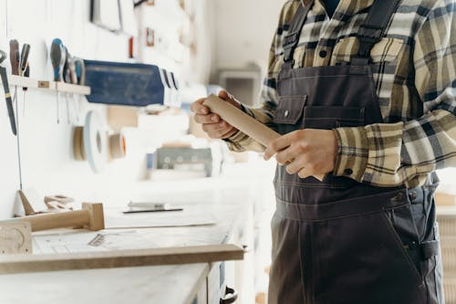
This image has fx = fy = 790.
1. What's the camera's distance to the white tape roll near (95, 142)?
~2.32 m.
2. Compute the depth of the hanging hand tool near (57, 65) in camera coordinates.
~2.07 m.
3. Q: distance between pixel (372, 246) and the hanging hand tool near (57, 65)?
~0.96 m.
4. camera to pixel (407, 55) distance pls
~1.67 m.
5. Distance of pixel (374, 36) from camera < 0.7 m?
No.
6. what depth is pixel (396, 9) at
~1.68 m.
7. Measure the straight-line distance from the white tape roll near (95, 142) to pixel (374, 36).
~0.97 m.
